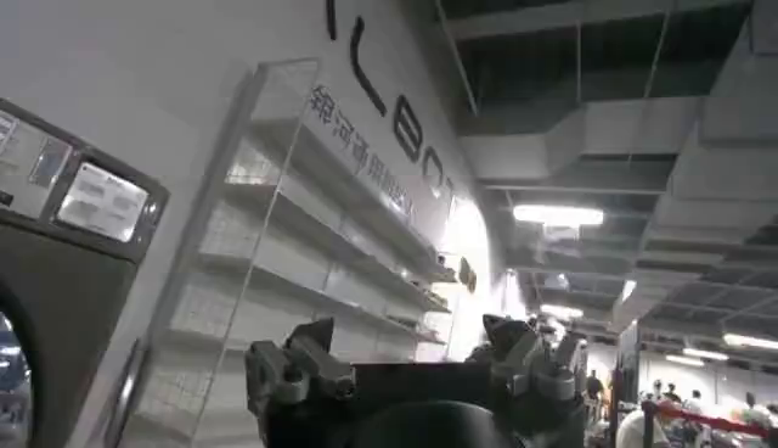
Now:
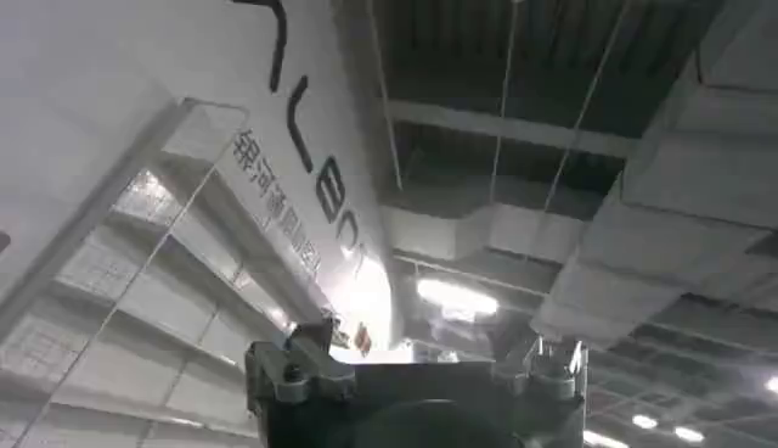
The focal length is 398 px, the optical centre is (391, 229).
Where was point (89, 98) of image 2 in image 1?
[181, 83]
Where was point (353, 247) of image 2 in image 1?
[441, 185]
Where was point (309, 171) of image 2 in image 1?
[383, 114]
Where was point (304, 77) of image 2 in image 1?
[359, 17]
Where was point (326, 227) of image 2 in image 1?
[411, 168]
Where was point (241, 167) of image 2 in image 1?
[321, 122]
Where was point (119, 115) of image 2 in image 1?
[209, 94]
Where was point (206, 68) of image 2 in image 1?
[269, 31]
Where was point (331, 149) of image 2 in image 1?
[399, 87]
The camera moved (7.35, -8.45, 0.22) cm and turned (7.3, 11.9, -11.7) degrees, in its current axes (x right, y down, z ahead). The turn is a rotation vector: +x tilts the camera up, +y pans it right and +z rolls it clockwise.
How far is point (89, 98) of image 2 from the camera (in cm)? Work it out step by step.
Same point in image 1: (181, 83)
Lens distortion: small
Without the rotation = (181, 83) rotated by (-7.3, -11.9, 11.7) degrees = (109, 72)
Parallax in y = 72 - 98 = -26 px
Pixels from centre = 72 - 229 = -157 px
Depth = (focal length * move down - pixels from centre * move ahead) / parallax = (398 * (-8.45) - (-157) * 0.22) / (-26) = (-3363.1 - (-34.54)) / (-26) = -3328.56 / (-26) = 128.0 cm
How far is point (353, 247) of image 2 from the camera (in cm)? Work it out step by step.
Same point in image 1: (441, 185)
Lens distortion: small
Without the rotation = (441, 185) rotated by (-7.3, -11.9, 11.7) degrees = (361, 238)
Parallax in y = 238 - 247 = -9 px, too small to triangulate
Depth by eye ~ 347.7 cm
